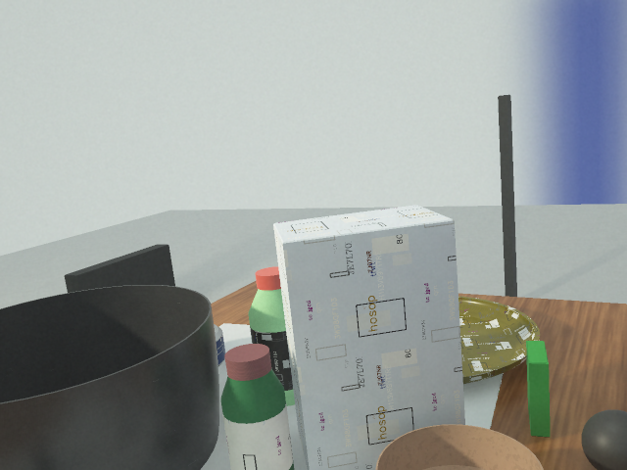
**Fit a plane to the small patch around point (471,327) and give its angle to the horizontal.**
About 0°.

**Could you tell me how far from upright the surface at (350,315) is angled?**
About 0°.

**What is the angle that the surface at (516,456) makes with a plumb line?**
About 5°.

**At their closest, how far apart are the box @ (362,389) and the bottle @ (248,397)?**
About 0.9 centimeters.

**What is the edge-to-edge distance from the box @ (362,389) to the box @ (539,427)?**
About 5.5 centimeters.

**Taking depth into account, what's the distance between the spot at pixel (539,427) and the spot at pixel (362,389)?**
About 14.4 centimeters.

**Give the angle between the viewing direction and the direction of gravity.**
About 78°.

